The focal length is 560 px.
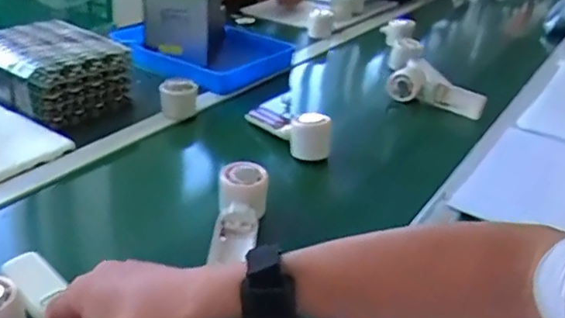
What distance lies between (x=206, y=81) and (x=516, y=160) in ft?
1.752

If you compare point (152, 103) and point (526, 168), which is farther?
point (152, 103)

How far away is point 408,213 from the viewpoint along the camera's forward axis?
1227mm

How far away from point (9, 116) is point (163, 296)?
0.596 meters

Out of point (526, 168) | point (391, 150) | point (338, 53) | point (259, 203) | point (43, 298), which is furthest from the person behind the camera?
point (338, 53)

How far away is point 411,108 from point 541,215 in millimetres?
281

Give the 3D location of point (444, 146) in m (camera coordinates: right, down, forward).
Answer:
(0.290, -0.023, 1.020)

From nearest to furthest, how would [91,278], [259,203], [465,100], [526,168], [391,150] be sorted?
[91,278]
[259,203]
[526,168]
[465,100]
[391,150]

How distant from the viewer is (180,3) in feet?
3.318

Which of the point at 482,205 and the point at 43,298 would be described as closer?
the point at 43,298

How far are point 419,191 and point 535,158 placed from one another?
299 millimetres

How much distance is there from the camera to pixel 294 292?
0.364 meters

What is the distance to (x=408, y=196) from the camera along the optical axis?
1190 millimetres

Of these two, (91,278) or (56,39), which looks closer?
(91,278)

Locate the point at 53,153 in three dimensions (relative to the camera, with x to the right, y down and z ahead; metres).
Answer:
(-0.314, -0.007, 0.751)

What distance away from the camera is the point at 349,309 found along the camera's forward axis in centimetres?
37.2

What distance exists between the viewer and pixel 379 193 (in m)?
1.250

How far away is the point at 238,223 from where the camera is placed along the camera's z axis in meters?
0.633

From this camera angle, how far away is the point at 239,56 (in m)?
1.230

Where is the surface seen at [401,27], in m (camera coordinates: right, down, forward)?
(0.275, -0.304, 1.309)

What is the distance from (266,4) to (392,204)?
2.227ft

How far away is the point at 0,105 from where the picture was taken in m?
0.873

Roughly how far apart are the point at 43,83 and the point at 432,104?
2.238 feet
